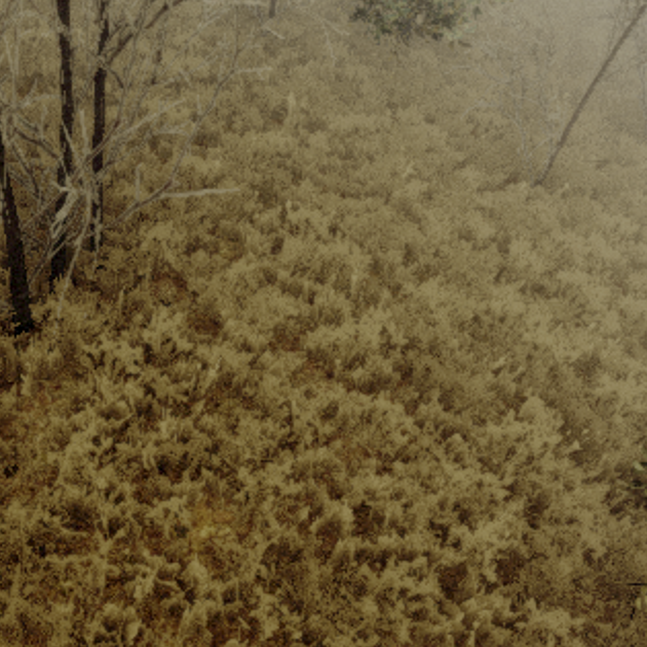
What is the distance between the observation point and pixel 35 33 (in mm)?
9102

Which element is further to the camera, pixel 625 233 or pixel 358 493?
pixel 625 233

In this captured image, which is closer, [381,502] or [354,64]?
[381,502]

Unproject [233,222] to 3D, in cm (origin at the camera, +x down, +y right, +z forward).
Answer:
(-123, -109, 777)

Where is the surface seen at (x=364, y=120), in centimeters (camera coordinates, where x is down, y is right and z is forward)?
(-317, 62, 1003)

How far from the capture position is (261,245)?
770 cm

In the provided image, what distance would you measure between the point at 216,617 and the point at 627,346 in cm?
575

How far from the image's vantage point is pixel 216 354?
5.92 meters

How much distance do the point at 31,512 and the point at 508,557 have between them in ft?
12.3

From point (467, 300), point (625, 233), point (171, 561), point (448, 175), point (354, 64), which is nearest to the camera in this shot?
point (171, 561)

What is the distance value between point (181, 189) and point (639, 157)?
8.09 meters

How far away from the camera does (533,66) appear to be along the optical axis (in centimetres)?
1355

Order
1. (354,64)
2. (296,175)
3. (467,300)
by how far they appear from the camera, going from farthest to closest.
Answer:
(354,64) → (296,175) → (467,300)

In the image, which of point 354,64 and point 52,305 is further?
point 354,64

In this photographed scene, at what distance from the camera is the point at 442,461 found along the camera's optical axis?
5.76 metres

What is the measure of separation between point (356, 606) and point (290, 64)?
951cm

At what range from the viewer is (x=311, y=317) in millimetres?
7222

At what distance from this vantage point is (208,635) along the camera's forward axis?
4600 millimetres

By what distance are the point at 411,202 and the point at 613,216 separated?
3.06m

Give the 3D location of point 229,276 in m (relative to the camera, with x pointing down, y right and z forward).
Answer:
(-0.53, -1.03, 7.01)

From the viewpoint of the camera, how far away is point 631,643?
206 inches

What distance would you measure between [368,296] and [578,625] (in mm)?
3694

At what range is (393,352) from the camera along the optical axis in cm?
690
